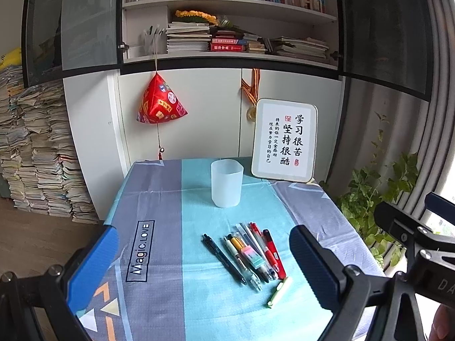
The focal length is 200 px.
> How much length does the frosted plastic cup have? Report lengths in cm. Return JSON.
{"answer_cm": 11.7}
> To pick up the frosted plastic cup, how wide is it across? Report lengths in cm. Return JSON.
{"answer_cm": 6.9}
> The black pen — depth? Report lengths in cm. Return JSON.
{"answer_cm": 38.5}
